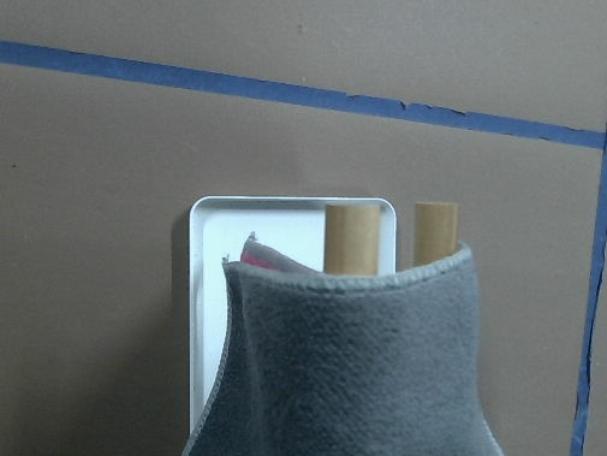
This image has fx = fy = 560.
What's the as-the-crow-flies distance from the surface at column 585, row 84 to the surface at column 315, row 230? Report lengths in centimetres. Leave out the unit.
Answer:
18.3
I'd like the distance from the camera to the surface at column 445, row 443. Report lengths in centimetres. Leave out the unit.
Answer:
12.7
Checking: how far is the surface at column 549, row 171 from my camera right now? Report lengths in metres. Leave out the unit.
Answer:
0.327
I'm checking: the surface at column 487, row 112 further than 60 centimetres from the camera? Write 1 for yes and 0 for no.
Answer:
0
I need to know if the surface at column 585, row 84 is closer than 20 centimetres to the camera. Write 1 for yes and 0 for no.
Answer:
0
